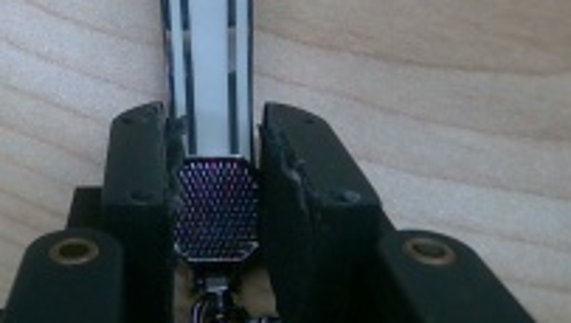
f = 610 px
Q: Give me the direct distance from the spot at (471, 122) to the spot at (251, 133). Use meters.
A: 0.049
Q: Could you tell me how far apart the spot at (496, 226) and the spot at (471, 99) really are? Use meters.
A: 0.024
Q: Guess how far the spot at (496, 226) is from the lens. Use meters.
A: 0.121
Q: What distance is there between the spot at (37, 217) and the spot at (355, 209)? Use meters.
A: 0.060
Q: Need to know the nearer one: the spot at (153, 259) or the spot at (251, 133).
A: spot at (153, 259)
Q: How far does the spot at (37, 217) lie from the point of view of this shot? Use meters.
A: 0.104
